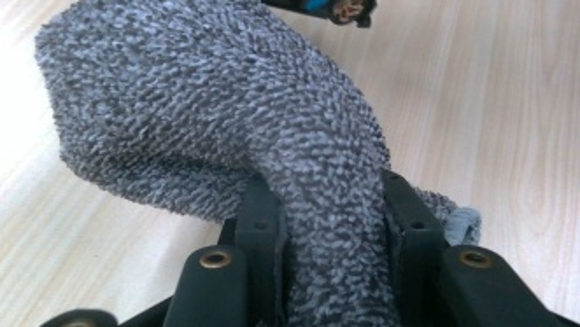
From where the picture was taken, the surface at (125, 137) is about 81 mm away.
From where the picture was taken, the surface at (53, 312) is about 169 mm away.
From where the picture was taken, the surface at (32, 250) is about 181 mm away.
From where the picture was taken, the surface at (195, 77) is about 79 mm away.
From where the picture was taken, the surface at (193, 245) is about 187 mm away.
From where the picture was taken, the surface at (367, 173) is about 84 mm away.
